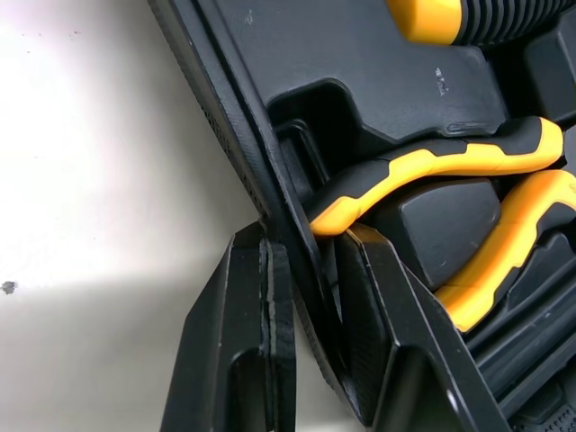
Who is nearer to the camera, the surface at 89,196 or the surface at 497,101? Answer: surface at 89,196
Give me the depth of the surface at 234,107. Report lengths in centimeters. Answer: 7.1
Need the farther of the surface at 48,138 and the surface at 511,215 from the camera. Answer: surface at 511,215
